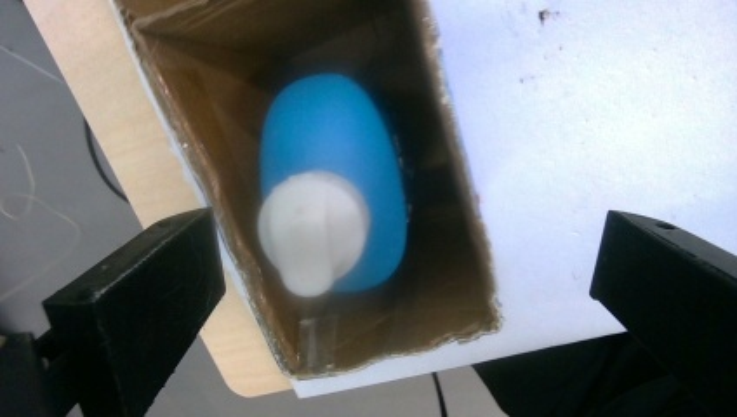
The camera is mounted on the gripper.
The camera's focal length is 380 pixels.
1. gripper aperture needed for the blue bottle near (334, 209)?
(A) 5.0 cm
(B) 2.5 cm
(A) 5.0 cm
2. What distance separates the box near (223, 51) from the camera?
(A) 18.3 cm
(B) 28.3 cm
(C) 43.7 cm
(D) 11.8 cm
(A) 18.3 cm
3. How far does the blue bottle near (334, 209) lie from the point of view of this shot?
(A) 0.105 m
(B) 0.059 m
(A) 0.105 m
